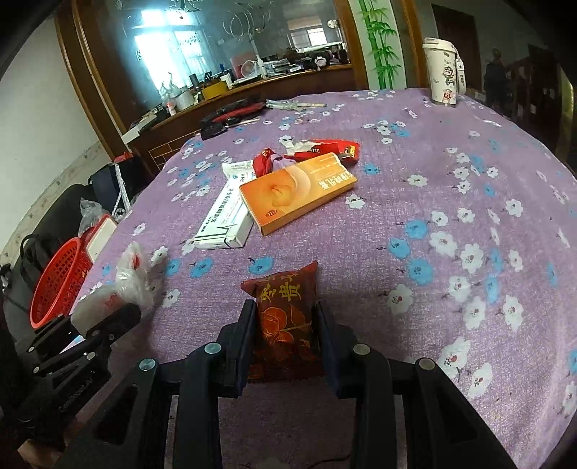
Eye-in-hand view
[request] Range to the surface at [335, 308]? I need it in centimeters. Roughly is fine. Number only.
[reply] 14
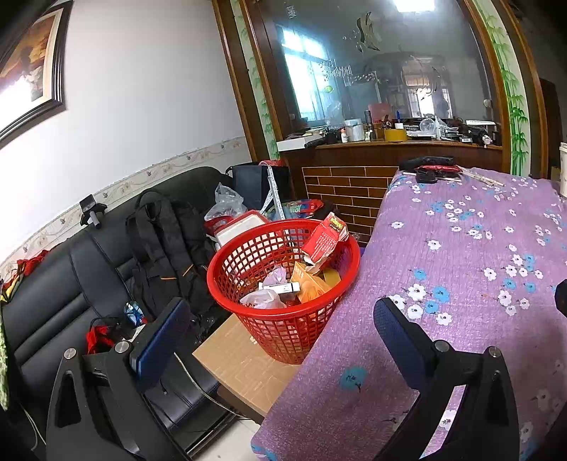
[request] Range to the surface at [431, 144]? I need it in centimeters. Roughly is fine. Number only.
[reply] 69
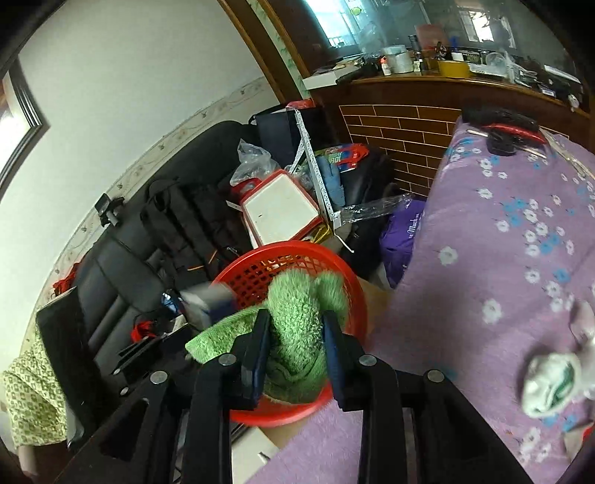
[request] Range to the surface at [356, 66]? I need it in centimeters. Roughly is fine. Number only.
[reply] 66
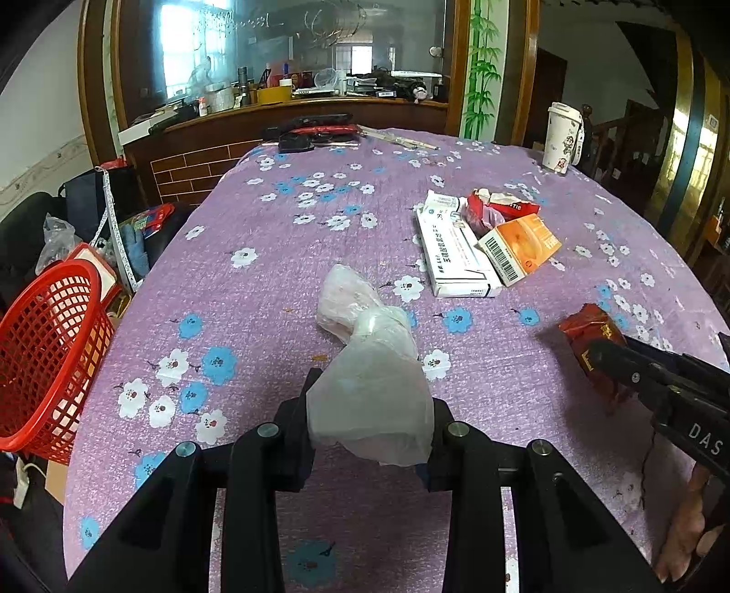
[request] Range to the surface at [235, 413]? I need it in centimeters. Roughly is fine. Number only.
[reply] 13
